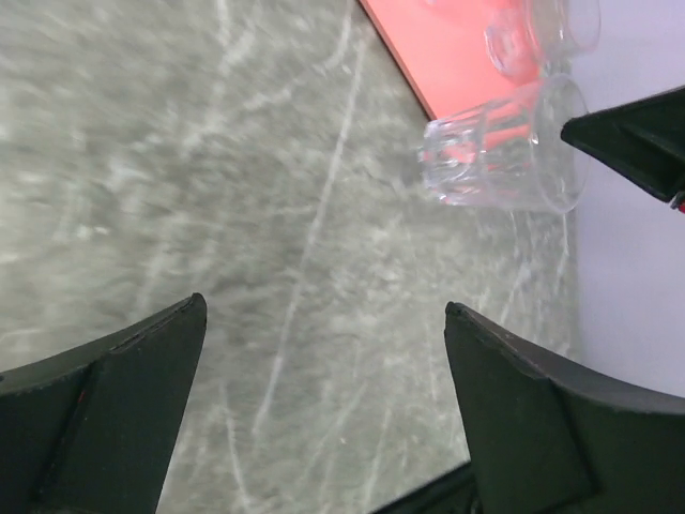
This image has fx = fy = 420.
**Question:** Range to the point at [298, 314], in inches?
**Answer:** 12.9 inches.

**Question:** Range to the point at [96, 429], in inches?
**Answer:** 3.3 inches.

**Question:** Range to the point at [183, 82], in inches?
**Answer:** 10.9 inches.

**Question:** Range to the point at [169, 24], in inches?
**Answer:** 10.6 inches.

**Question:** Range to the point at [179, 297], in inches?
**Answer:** 10.8 inches.

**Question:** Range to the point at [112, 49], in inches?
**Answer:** 9.9 inches.

